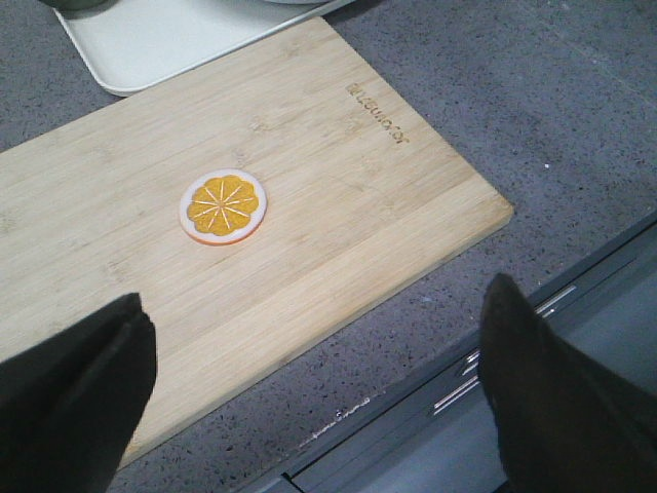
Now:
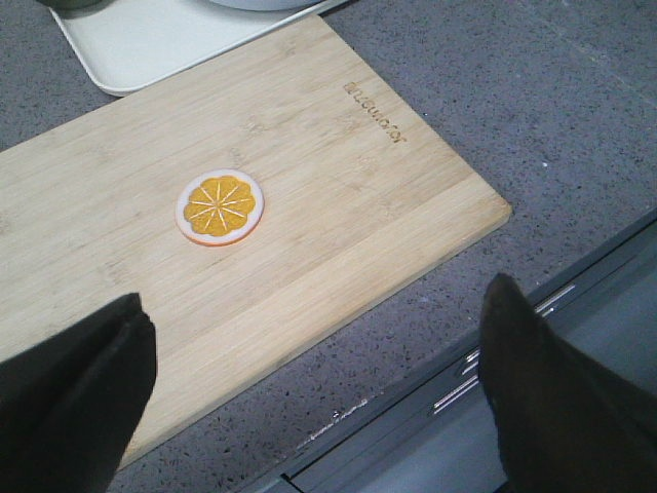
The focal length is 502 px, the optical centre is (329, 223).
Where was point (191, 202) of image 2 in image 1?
[194, 202]
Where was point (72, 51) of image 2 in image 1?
[76, 52]
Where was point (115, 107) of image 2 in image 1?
[119, 107]
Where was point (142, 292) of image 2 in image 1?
[144, 291]
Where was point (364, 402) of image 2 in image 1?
[367, 400]
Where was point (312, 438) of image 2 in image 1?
[314, 436]
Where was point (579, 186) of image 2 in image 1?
[581, 187]
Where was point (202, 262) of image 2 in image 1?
[205, 261]
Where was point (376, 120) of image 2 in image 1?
[378, 121]
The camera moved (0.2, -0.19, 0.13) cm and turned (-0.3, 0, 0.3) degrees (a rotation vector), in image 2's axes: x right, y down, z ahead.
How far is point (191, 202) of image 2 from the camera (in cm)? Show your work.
Match in image 1: (194, 202)
Lens distortion: small
With the camera's turn undone = (194, 202) rotated by (0.3, 0, -0.3) degrees = (194, 200)
Parallax in x = 194 − 191 = 3 px, too small to triangulate
Depth by eye ≈ 33.3 cm
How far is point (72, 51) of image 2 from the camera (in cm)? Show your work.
Match in image 1: (76, 52)
Lens distortion: small
With the camera's turn undone = (76, 52) rotated by (0.3, 0, -0.3) degrees = (75, 50)
Parallax in x = 75 − 72 = 3 px, too small to triangulate
Depth by eye ≈ 43.8 cm
